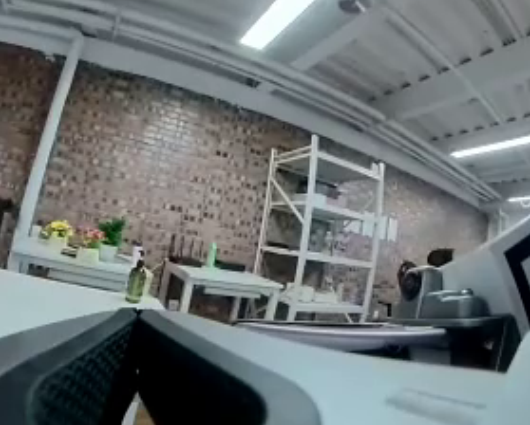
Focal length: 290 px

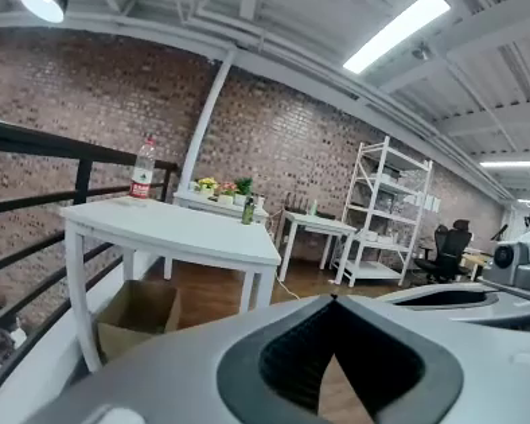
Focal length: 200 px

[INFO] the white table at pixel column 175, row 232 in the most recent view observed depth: 0.75 metres
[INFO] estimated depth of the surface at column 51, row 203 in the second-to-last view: 2.06 metres
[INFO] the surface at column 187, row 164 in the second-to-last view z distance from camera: 2.86 metres
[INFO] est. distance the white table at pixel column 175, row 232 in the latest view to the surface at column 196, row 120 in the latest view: 2.01 metres
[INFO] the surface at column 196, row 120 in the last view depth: 2.34 metres
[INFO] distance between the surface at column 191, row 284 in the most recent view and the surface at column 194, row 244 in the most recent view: 1.28 metres
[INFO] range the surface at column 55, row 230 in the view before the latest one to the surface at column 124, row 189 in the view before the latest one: 0.97 metres
